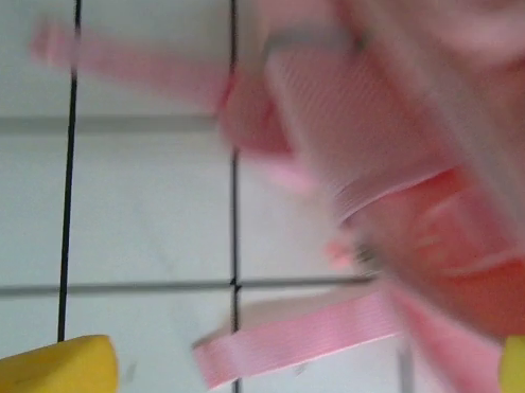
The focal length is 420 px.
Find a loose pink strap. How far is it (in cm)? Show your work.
Pixel: (302, 336)
Opposite edges: (290, 318), (302, 362)
Apparent size = sqrt((302 - 290)^2 + (362 - 318)^2) = 46 px
Actual size ≈ 2.6 cm
Distance from the camera = focal length * actual size / apparent size = 420 * 2.6 / 46 = 23.7 cm
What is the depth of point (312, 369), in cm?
24.4
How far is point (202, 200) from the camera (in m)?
0.254
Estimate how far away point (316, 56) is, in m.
0.213
